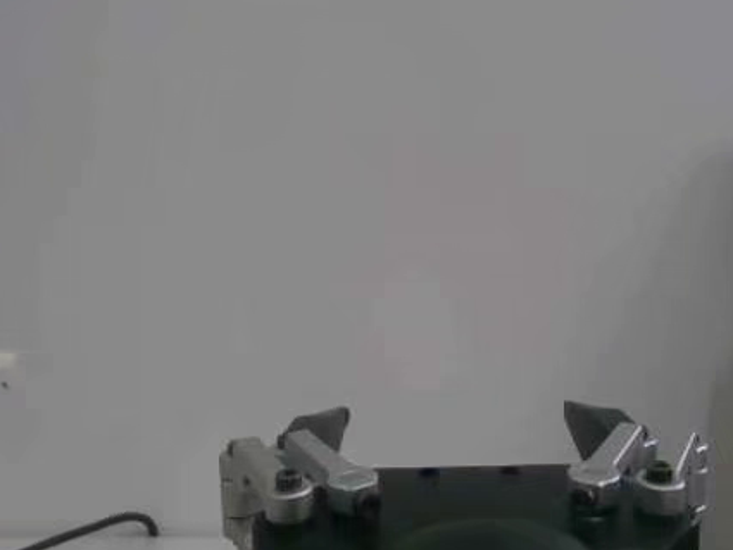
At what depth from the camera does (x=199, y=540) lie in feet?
1.712

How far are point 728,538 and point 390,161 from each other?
0.532m

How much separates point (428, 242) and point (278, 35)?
24.7cm

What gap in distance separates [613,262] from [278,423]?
0.372m

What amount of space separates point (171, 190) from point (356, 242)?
17.7 centimetres

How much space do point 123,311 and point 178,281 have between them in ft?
0.180

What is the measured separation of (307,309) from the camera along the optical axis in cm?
55.9

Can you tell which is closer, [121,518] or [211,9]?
[121,518]

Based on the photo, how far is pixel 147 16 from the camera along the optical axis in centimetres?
57.2

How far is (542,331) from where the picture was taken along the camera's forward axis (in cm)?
56.3

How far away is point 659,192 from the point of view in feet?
1.896

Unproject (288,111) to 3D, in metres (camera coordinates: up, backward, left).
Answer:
(0.158, -0.572, 0.072)

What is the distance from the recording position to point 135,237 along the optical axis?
0.561 m

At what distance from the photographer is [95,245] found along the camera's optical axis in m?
0.559

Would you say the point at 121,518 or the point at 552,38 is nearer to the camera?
the point at 121,518

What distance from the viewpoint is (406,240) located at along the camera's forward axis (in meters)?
0.567

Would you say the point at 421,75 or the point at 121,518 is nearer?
the point at 121,518

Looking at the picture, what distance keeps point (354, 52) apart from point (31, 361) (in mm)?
413

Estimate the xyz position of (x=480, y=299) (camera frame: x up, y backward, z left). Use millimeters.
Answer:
(-24, -564, -115)

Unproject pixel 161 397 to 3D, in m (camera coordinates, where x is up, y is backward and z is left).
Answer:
(-0.113, -0.551, 0.185)

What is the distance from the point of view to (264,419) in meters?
0.550
